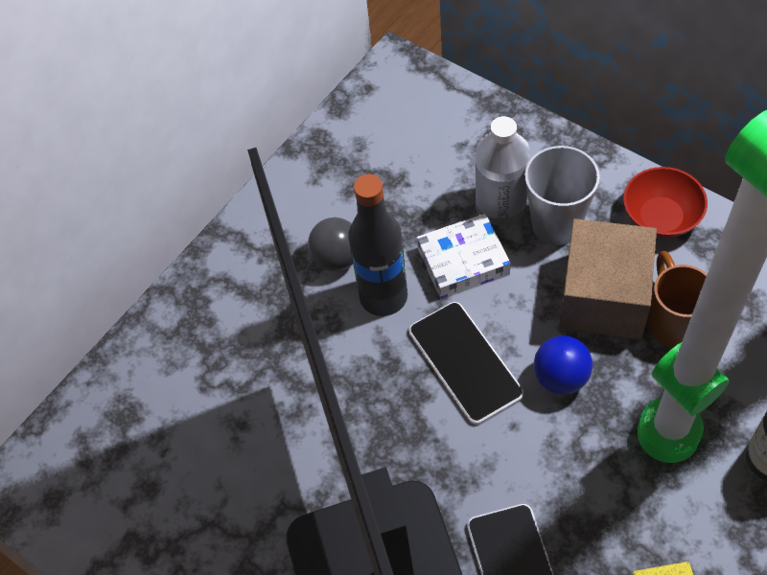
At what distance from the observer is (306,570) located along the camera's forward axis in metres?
1.19

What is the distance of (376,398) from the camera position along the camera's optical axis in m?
1.30

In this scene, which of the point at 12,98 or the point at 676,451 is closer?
the point at 12,98

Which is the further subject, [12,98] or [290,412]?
[290,412]

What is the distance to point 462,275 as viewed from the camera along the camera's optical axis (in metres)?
1.34

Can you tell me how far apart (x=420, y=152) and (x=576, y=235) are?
277 millimetres

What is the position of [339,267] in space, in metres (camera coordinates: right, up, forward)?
(-0.053, 0.024, 1.355)

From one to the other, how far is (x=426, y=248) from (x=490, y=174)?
0.12m

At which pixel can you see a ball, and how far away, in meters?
[563,364], 1.231 meters

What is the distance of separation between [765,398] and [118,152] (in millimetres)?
794

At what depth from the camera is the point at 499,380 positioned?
50.68 inches

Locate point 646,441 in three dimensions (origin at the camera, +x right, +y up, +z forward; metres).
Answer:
(0.289, -0.169, 1.217)

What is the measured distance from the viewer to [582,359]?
1237 mm

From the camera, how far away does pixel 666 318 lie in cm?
125.5

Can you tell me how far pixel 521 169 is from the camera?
131.4 centimetres

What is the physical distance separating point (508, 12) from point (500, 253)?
17.85 inches

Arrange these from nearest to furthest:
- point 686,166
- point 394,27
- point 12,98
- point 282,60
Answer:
1. point 12,98
2. point 282,60
3. point 686,166
4. point 394,27

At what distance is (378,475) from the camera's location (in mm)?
951
